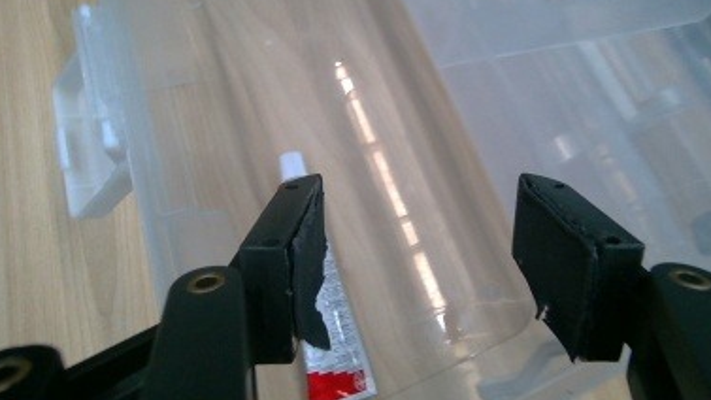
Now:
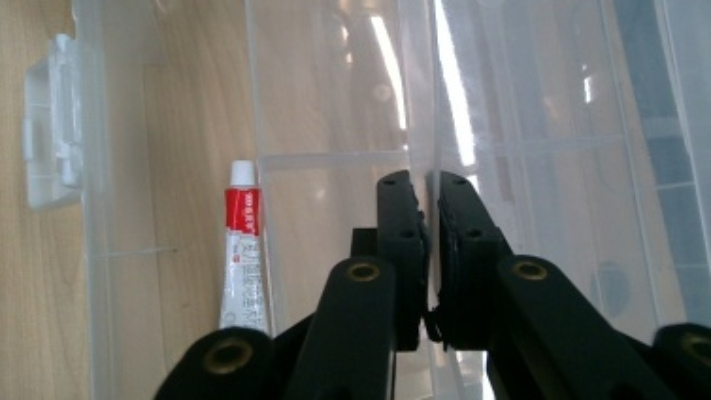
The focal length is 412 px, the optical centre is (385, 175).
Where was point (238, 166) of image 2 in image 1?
[286, 160]
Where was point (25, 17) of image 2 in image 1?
[52, 64]
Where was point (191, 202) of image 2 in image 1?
[241, 213]
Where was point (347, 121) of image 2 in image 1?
[387, 105]
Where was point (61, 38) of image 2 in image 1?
[84, 8]
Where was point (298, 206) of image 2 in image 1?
[357, 198]
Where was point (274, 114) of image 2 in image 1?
[310, 110]
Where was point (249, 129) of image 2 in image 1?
[288, 129]
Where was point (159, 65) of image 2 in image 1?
[186, 84]
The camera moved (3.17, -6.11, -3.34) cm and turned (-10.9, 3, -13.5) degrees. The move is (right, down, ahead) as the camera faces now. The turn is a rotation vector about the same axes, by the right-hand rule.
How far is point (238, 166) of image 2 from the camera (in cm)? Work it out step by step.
Match in image 1: (286, 160)
Lens distortion: small
Corrected for the turn = (286, 160) rotated by (10.9, -3, 13.5) degrees = (276, 53)
Shift in y = 53 − 166 = -113 px
Pixels from centre = 53 − 175 = -122 px
Depth = (focal length × move down − pixels from centre × move ahead) / shift = (412 × (-6.11) − (-122) × (-3.34)) / (-113) = (-2517.32 − 407.48) / (-113) = -2924.8 / (-113) = 25.9 cm
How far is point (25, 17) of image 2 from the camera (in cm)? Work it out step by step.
Match in image 1: (52, 64)
Lens distortion: small
Corrected for the turn = (52, 64) rotated by (10.9, -3, 13.5) degrees = (31, -124)
Shift in y = -124 − 17 = -141 px
Pixels from centre = -124 − 175 = -299 px
Depth = (focal length × move down − pixels from centre × move ahead) / shift = (412 × (-6.11) − (-299) × (-3.34)) / (-141) = (-2517.32 − 998.66) / (-141) = -3515.98 / (-141) = 24.9 cm
